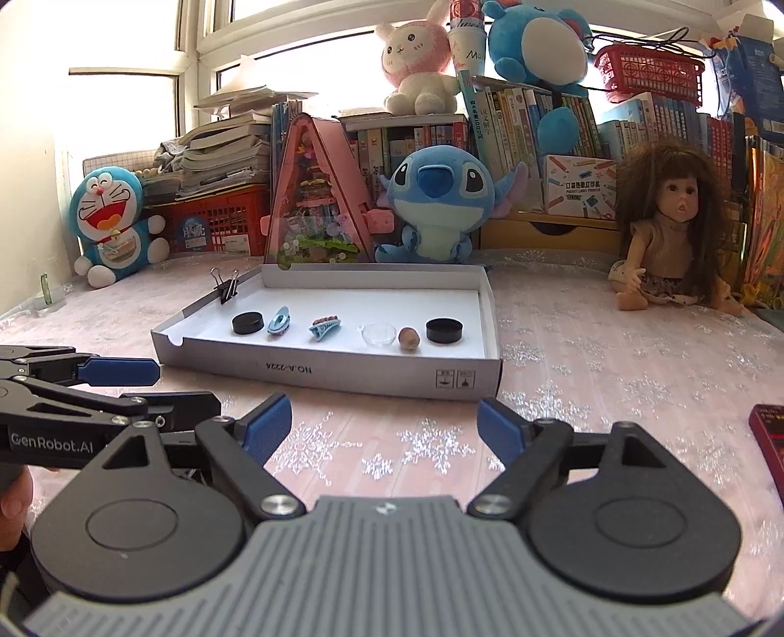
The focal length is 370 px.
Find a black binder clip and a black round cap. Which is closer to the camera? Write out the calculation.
Black binder clip: pixel (227, 288), depth ≈ 40.5 cm
Black round cap: pixel (442, 330), depth ≈ 32.8 cm
Compare the depths: 32.8 < 40.5
Answer: black round cap
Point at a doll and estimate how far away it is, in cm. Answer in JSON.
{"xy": [668, 202], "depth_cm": 35.8}
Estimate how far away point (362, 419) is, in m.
0.24
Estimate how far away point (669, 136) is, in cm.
42.4
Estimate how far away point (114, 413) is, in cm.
11.3
